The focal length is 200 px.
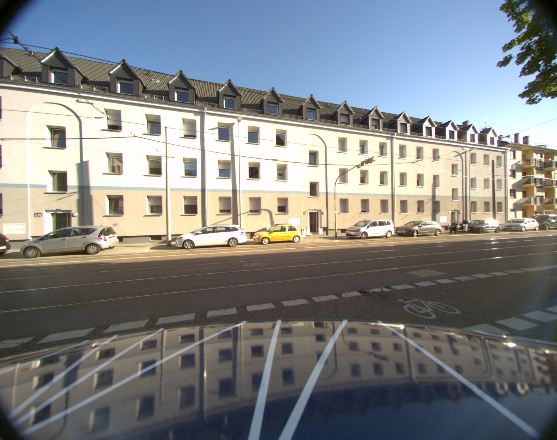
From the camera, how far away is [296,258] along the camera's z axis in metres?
8.60

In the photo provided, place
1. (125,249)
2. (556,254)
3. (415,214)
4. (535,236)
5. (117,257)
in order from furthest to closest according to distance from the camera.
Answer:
(415,214), (535,236), (125,249), (117,257), (556,254)

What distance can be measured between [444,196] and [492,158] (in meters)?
10.3

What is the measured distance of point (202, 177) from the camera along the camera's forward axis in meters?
15.8

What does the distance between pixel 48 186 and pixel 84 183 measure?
2.06 metres

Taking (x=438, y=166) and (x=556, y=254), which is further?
(x=438, y=166)

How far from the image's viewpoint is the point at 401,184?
71.2 ft

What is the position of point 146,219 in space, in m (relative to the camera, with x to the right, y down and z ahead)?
(-10.01, -0.23, 14.68)

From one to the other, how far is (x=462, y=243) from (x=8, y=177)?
28496mm

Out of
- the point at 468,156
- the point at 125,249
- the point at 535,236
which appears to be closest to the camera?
the point at 125,249

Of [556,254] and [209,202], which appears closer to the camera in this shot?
[556,254]

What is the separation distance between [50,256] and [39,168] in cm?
654

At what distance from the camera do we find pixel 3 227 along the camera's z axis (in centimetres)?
1246

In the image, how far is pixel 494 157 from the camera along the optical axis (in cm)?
2627

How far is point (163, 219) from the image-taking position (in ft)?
49.2

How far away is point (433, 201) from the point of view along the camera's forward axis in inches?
908

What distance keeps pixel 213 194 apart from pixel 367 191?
50.1 ft

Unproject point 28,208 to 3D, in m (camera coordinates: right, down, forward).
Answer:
(-16.43, -0.92, 12.82)

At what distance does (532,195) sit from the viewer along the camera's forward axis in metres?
27.9

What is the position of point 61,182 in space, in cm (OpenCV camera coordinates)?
(-1689, -308, 1516)

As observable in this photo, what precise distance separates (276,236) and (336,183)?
936cm

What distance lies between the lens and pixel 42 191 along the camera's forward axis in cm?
1303

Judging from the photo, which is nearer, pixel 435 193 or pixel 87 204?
pixel 87 204
